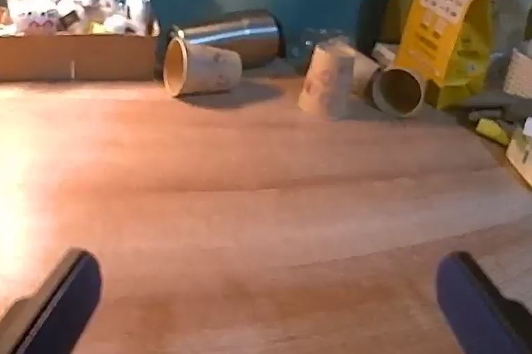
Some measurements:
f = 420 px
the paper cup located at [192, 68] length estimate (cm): 10.4
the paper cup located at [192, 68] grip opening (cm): 6.0
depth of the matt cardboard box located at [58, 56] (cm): 49.0
